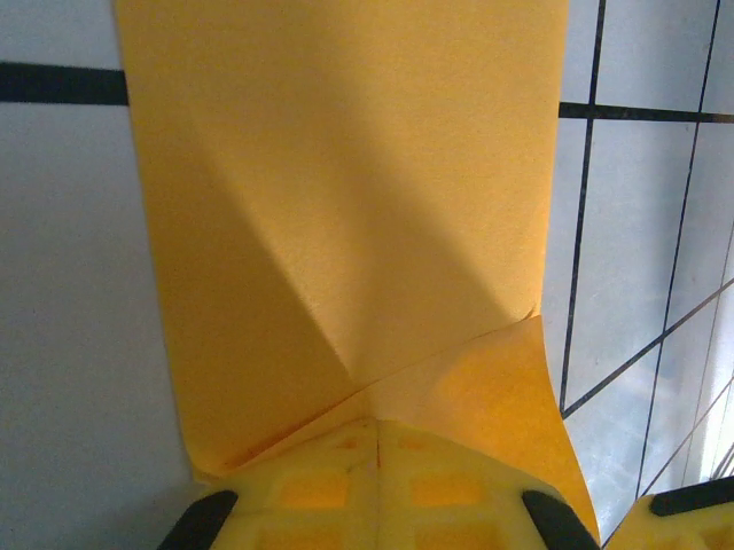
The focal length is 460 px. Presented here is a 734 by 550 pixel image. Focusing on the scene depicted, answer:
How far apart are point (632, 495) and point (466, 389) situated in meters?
0.20

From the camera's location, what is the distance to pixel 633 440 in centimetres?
22.1

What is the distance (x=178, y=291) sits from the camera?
63 millimetres

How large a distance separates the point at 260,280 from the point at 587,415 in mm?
154

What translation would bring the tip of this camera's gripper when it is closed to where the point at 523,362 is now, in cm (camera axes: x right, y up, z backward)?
(4.2, 1.1, -3.0)

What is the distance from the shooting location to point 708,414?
33.1 centimetres

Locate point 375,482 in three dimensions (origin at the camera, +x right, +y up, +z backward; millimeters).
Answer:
(2, -30, -67)

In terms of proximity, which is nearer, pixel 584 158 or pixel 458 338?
pixel 458 338

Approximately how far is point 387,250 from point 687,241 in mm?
198

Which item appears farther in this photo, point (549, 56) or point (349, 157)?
point (549, 56)

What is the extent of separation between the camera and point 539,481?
6.7 cm

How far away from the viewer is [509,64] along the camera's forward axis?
0.328 ft

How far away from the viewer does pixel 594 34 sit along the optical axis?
0.12 m

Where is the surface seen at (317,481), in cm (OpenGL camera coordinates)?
(-0.8, -3.2, -7.1)

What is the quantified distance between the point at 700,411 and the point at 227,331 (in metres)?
0.36

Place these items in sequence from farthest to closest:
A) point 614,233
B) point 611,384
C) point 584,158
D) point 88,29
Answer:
1. point 611,384
2. point 614,233
3. point 584,158
4. point 88,29

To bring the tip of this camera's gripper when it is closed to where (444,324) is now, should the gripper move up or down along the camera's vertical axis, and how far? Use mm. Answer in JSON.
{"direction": "up", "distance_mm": 24}

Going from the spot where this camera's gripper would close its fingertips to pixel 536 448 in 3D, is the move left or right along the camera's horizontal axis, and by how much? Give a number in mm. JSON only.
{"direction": "right", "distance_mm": 45}

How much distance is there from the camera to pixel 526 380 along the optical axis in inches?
4.90

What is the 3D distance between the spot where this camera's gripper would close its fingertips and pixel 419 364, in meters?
0.02

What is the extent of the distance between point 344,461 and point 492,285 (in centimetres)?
5.9

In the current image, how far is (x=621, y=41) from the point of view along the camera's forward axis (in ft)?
0.43

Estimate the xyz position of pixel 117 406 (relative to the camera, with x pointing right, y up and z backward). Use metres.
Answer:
(-0.033, -0.017, -0.061)

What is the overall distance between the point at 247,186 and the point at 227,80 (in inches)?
0.57

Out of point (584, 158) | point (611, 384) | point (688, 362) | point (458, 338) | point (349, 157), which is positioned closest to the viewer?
point (349, 157)

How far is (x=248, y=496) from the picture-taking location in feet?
0.21
